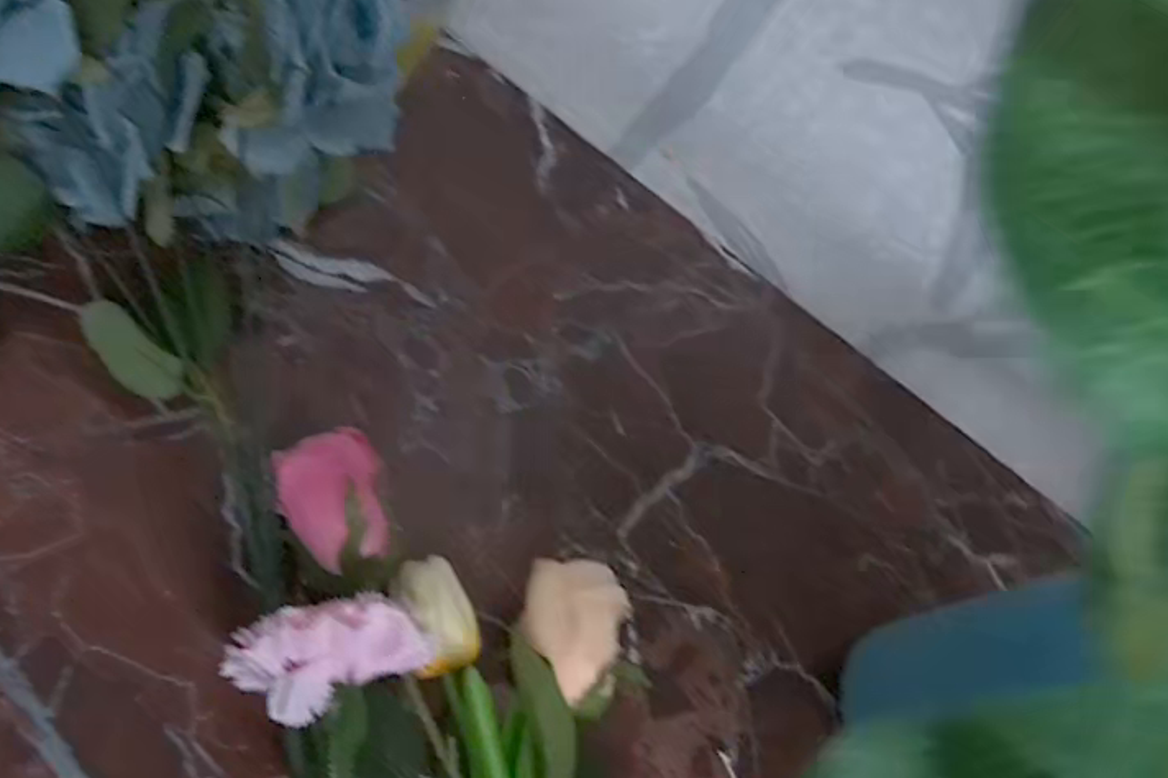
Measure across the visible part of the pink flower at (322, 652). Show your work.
Actual size: about 6.2 cm
Opposite edges: (249, 688), (407, 612)
Size in the image = sqrt((407 - 249)^2 + (688 - 612)^2) = 175 px
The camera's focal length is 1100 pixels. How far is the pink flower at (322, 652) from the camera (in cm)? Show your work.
Depth = focal length * actual size / size in the image = 1100 * 6.2 / 175 = 39.0 cm
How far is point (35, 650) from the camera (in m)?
0.398
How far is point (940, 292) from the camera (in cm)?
68.6
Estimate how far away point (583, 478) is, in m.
0.552
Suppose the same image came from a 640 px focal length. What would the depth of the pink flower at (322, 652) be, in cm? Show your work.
Depth = focal length * actual size / size in the image = 640 * 6.2 / 175 = 22.7 cm
